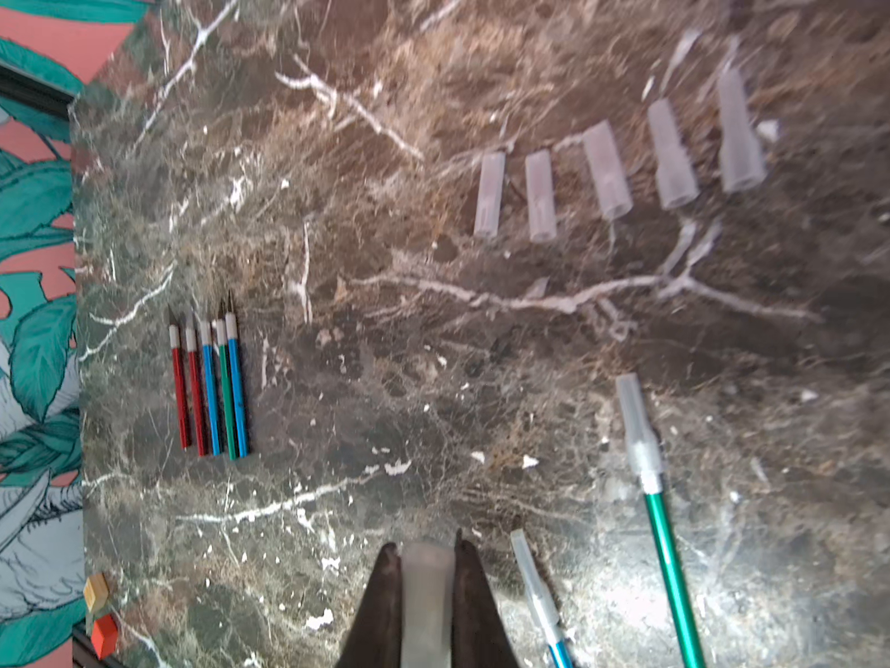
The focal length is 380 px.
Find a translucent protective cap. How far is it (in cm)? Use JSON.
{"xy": [600, 145], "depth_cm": 17.2}
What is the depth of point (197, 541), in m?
0.366
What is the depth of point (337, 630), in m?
0.267
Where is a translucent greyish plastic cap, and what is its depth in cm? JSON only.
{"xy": [678, 189], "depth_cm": 15.3}
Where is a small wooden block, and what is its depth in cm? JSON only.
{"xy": [97, 592], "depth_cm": 47.1}
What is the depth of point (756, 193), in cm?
14.9
